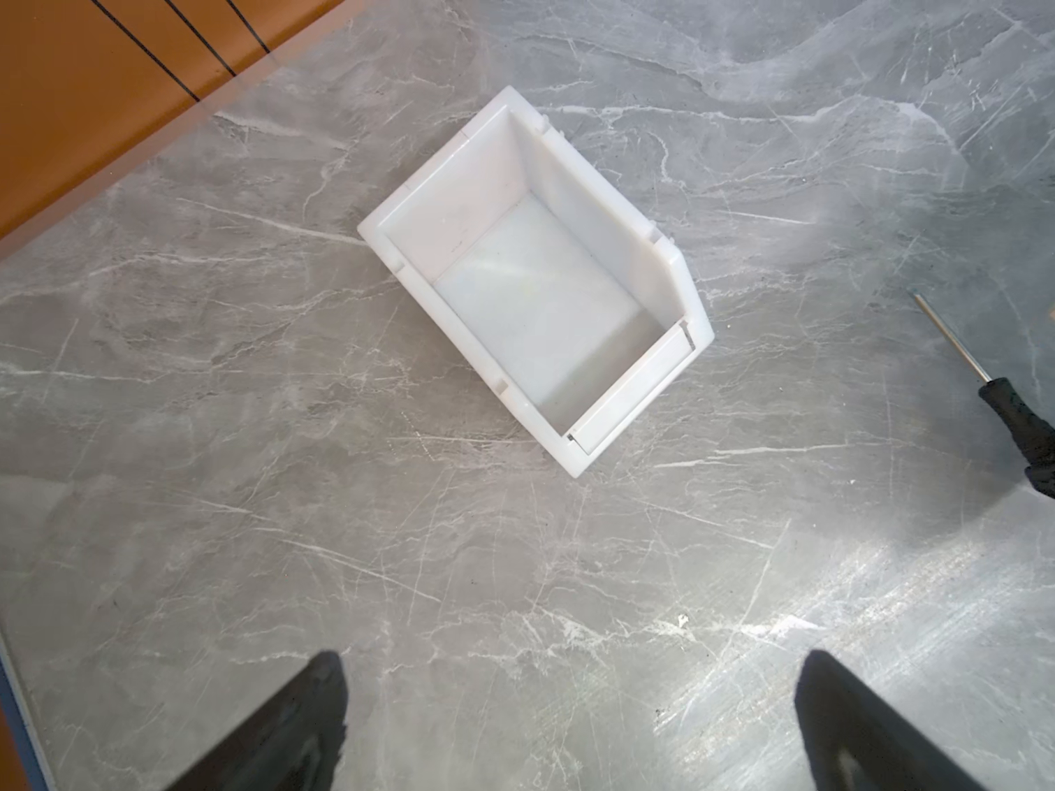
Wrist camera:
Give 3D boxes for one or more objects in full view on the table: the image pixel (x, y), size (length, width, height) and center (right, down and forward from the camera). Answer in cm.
1. white plastic bin: [570, 303], [17.8, 12.0, 7.9], [1.3, -5.8, 29.9] cm

